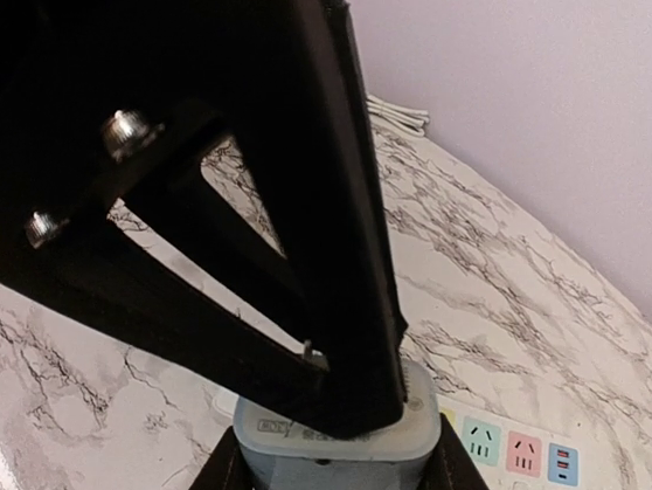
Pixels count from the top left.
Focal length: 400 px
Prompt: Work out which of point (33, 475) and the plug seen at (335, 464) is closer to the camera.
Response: the plug seen at (335, 464)

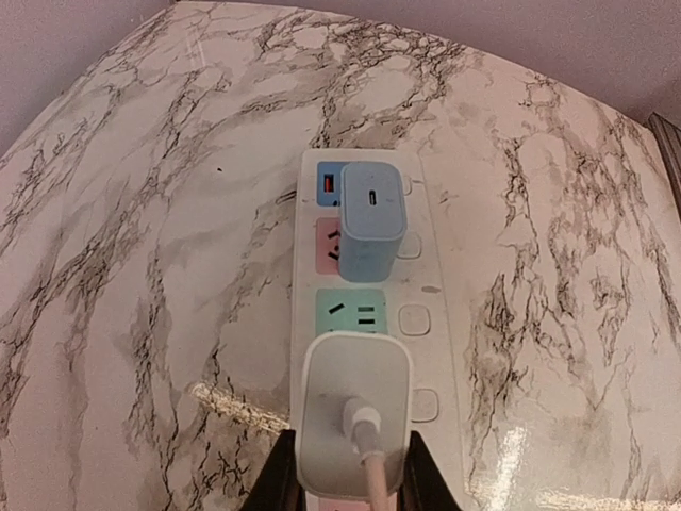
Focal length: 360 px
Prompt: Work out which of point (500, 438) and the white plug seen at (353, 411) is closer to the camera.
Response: the white plug seen at (353, 411)

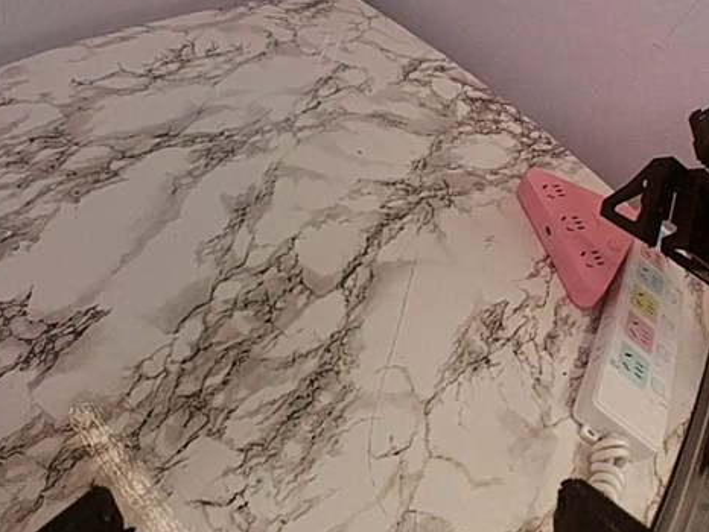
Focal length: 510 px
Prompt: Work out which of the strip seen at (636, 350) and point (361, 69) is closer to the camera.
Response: the strip seen at (636, 350)

